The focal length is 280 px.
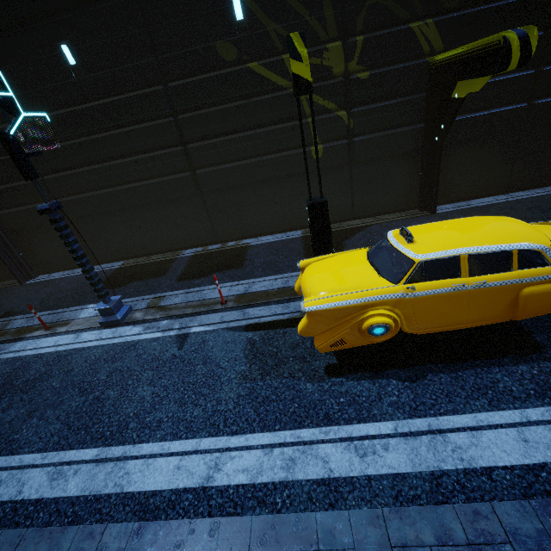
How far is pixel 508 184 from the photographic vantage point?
35.7 ft

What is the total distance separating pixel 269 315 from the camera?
715 centimetres

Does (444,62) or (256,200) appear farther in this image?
(256,200)

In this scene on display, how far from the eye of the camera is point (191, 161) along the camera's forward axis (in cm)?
1045

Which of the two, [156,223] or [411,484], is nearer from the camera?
[411,484]

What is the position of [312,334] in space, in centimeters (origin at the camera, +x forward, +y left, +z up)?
(487, -65, -104)

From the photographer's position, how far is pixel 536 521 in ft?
10.1

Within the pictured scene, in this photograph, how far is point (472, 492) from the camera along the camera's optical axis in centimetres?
340

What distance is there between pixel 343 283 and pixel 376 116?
25.5 ft

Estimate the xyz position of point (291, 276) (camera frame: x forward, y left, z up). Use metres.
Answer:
(8.59, -0.50, -0.04)

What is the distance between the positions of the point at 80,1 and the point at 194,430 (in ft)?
40.0

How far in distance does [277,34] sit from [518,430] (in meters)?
11.3

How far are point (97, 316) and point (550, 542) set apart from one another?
34.4ft

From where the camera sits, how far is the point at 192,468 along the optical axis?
4.27m

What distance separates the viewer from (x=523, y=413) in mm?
4035

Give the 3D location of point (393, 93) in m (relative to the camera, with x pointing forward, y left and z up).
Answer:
(9.20, -3.95, 6.08)

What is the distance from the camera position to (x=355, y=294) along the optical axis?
4.48 metres

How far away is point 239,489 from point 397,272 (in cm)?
411

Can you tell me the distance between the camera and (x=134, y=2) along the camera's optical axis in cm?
832

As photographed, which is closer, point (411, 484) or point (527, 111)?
point (411, 484)

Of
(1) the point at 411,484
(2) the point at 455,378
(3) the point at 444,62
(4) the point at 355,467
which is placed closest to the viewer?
(1) the point at 411,484

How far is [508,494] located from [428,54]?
37.2 feet

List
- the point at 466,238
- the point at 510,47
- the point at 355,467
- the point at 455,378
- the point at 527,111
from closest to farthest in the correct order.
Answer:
the point at 355,467, the point at 466,238, the point at 455,378, the point at 510,47, the point at 527,111
